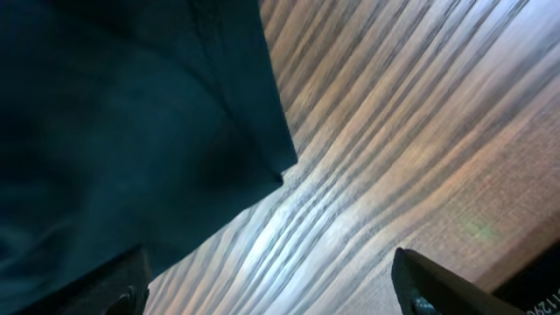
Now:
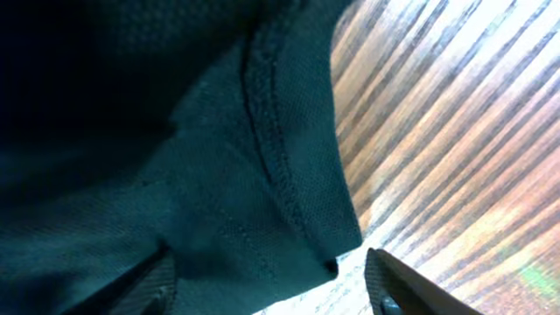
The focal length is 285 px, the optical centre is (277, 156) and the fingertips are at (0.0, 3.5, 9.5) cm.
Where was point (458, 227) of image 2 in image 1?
[385, 163]
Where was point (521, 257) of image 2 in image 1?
[442, 193]
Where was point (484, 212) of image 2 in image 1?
[403, 150]
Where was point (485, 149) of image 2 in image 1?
[393, 96]
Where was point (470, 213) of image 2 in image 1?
[392, 150]
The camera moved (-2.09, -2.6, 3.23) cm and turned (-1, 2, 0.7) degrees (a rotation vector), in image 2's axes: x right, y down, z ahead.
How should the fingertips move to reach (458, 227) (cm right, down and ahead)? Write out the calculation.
Match in image 1: (385, 163)
Lens distortion: small
Corrected for the turn = (385, 163) rotated by (1, -2, -0.7) degrees = (374, 157)
Disparity in x = 374 − 458 = -84 px
Pixels from centre = 374 − 277 = 97 px
Depth = (focal length × move right − pixels from centre × move ahead) ÷ disparity = (285 × (-2.09) − 97 × 3.23) ÷ (-84) = (-595.65 − 313.31) ÷ (-84) = -908.96 ÷ (-84) = 10.8 cm
Right of the camera = (x − centre x) × depth ÷ focal length = (458 − 277) × 10.8 ÷ 285 = 6.9 cm
Down from the camera = (y − centre y) × depth ÷ focal length = (227 − 156) × 10.8 ÷ 285 = 2.7 cm
Offset = (right, down, depth) − fingertips = (6.9, 2.7, 10.8) − (0.0, 3.5, 9.5) = (6.9, -0.8, 1.3) cm
If I closed now, would that point be between the fingertips? no
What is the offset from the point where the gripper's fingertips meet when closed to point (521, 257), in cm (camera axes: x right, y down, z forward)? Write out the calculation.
Match in image 1: (442, 193)
Lens distortion: small
Corrected for the turn = (442, 193) rotated by (1, -2, -0.7) degrees = (429, 185)
Disparity in x = 429 − 521 = -92 px
Pixels from centre = 429 − 277 = 152 px
Depth = (focal length × move right − pixels from centre × move ahead) ÷ disparity = (285 × (-2.09) − 152 × 3.23) ÷ (-92) = (-595.65 − 490.96) ÷ (-92) = -1086.61 ÷ (-92) = 11.8 cm
Right of the camera ≈ 10.3 cm
Down from the camera ≈ 4.2 cm
Offset = (right, down, depth) − fingertips = (10.3, 4.2, 11.8) − (0.0, 3.5, 9.5) = (10.3, 0.7, 2.3) cm
If I closed now, would that point be between the fingertips? no
